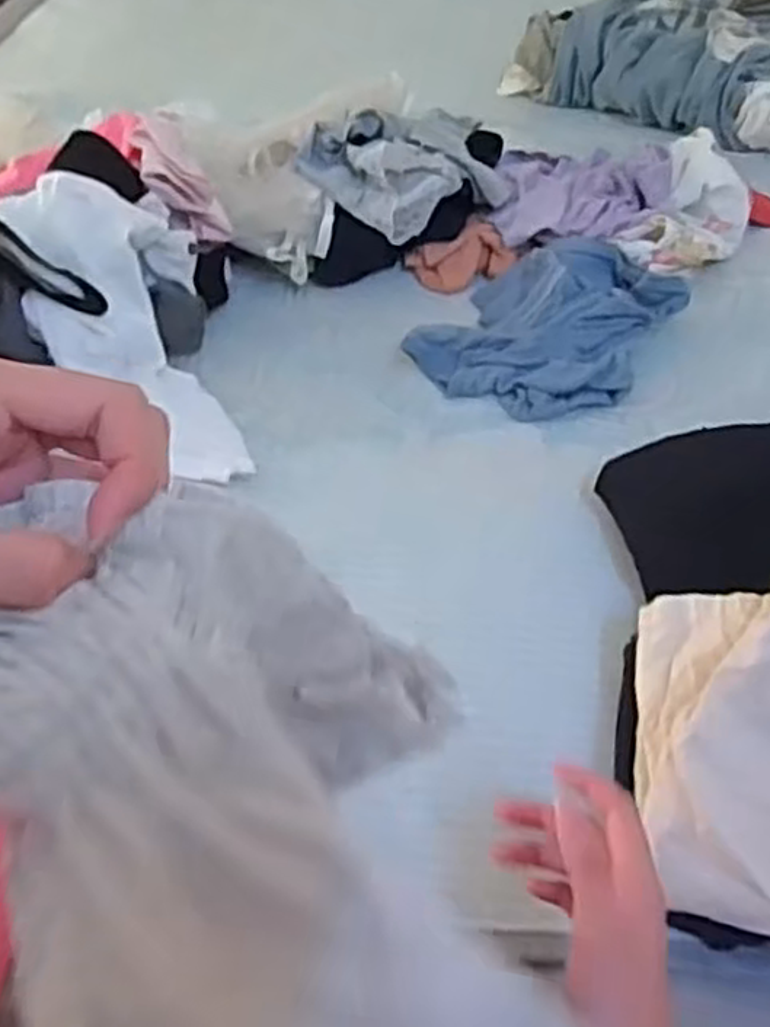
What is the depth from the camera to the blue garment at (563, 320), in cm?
89.4
